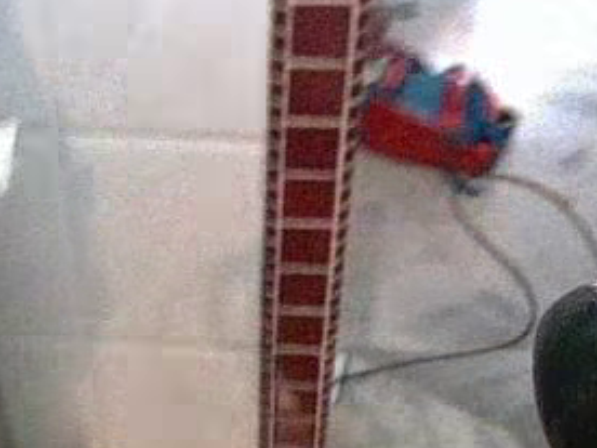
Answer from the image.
<question>How far back from the lens is point x=89, y=189? Give it in mm.</question>
<answer>Point x=89, y=189 sits about 735 mm away.</answer>
<question>Please report the distance between the lens and point x=463, y=407. Give it in mm.</question>
<answer>1100 mm, roughly.</answer>
<question>Which is the more distant of point x=191, y=373 and point x=446, y=388?</question>
<answer>Point x=446, y=388 lies farther out.</answer>
<question>Let me know whether point x=243, y=31 is farther from the camera than 800 mm.</question>
<answer>No</answer>
<question>distance camera point x=141, y=53
Give it in mm.</question>
<answer>662 mm from the camera.</answer>
